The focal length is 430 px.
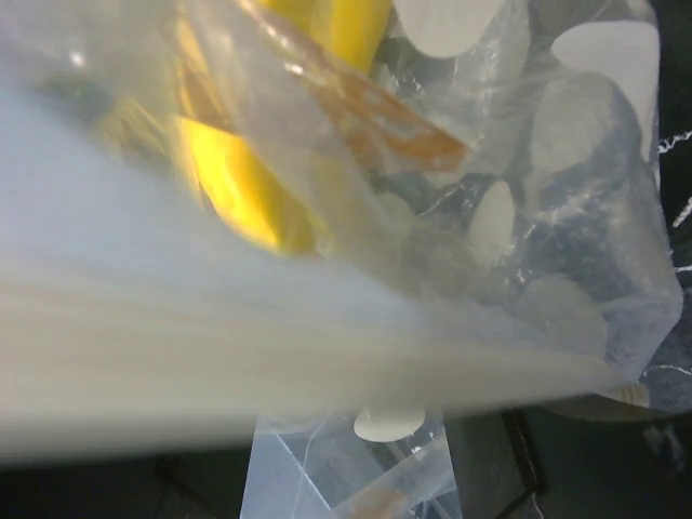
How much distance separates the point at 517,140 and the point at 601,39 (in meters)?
0.036

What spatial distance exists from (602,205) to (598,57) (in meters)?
0.044

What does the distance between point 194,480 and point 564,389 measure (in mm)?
76

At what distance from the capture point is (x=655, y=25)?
0.111m

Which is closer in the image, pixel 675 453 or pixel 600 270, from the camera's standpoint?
pixel 675 453

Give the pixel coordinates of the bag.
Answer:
[519, 216]

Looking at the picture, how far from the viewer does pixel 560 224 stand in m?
0.142

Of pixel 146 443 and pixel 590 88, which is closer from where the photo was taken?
pixel 146 443

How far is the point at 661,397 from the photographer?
0.149 metres

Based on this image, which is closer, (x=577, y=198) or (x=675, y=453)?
(x=675, y=453)

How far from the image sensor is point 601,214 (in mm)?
135

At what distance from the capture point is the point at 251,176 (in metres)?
0.168

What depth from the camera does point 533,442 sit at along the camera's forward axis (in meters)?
0.066

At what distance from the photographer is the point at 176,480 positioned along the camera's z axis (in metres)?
0.073

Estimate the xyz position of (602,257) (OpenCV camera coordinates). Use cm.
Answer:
(8.4, -0.2, 13.9)

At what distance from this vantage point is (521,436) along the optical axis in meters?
0.071

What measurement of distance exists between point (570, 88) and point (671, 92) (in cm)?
2.6

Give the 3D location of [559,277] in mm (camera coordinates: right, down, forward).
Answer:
(73, 5, 147)
